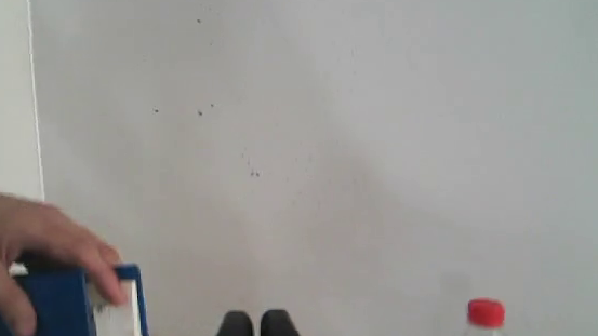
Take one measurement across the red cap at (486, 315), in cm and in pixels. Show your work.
True size: about 2.7 cm
Edge pixels: (486, 298), (486, 326)
Apparent size = 326 - 298 = 28 px
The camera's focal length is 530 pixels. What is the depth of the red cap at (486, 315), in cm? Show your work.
Depth = focal length * true size / apparent size = 530 * 2.7 / 28 = 51.1 cm
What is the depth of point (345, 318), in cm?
76.8
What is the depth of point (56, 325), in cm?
36.3
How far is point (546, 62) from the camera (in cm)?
57.0
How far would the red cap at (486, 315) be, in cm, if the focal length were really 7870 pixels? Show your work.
Depth = focal length * true size / apparent size = 7870 * 2.7 / 28 = 758.9 cm
